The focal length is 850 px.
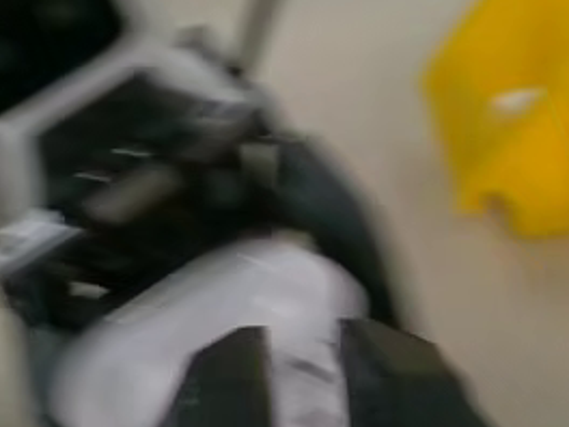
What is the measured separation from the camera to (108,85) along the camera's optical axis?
0.19m

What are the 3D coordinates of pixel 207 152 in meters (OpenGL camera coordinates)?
(-0.017, 0.013, -0.188)

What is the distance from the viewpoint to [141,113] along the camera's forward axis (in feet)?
0.63

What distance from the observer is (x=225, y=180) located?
19.5 centimetres

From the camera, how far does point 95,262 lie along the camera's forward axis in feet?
0.64

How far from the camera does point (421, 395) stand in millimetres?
75

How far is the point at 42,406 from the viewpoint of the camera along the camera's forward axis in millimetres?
167

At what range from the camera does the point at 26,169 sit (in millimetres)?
195

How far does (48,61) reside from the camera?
0.18 meters

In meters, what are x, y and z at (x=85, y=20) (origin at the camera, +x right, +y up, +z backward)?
(-0.041, 0.039, -0.178)

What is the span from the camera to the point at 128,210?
0.622 feet

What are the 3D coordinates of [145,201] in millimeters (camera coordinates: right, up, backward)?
(-31, 2, -190)
